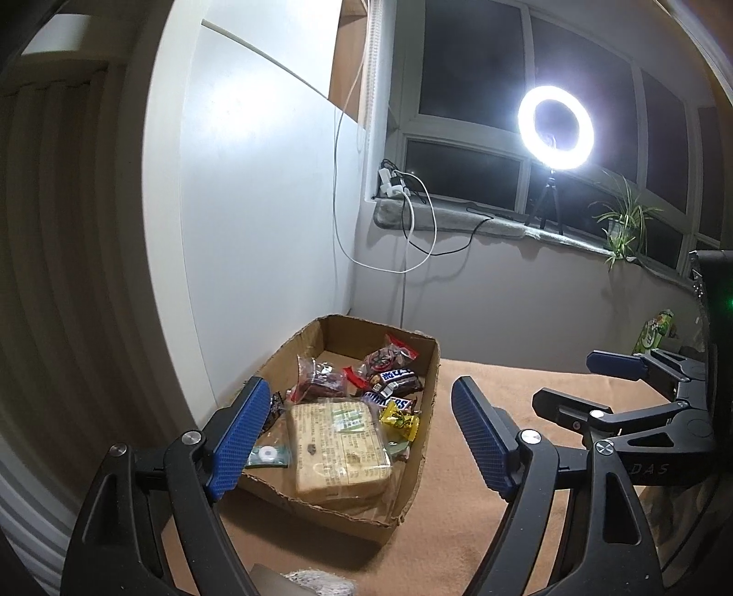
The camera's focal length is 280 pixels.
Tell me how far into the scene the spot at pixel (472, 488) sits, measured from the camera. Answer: Approx. 21.4cm
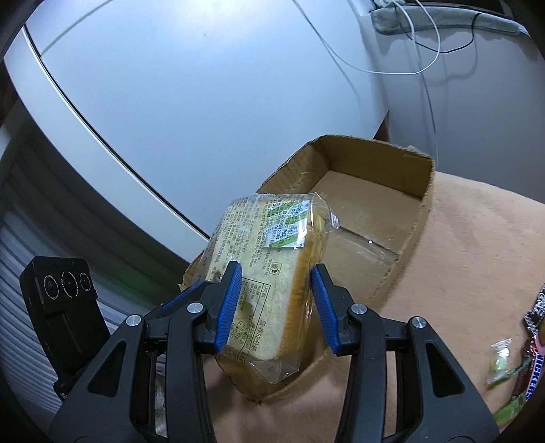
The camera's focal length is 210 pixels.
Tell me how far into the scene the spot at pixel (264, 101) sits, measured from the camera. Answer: Approx. 26.5cm
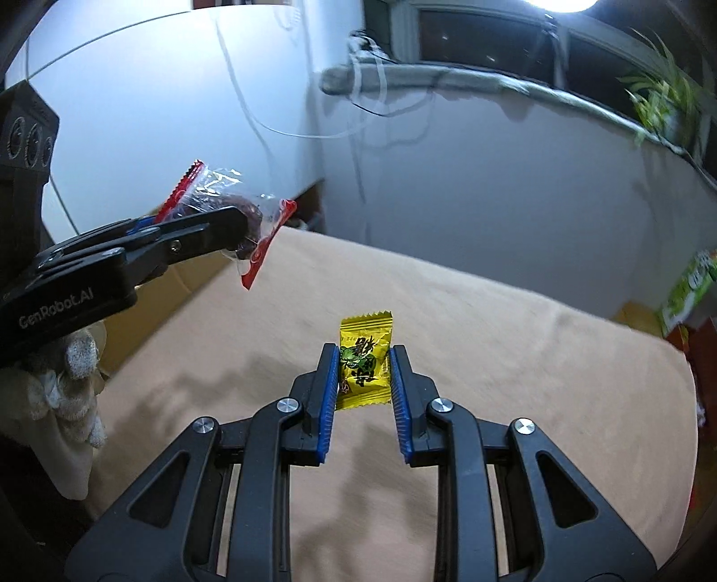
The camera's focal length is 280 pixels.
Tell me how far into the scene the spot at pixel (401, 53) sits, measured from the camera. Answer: Approx. 94.8cm
